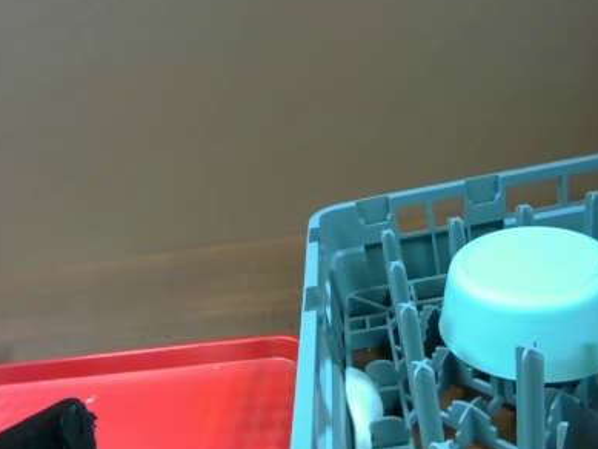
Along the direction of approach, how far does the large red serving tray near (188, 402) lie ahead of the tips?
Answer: 23.3 centimetres
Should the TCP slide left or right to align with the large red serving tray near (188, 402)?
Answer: left
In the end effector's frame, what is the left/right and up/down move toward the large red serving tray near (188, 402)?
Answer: left: 11.3 centimetres, down: 20.8 centimetres
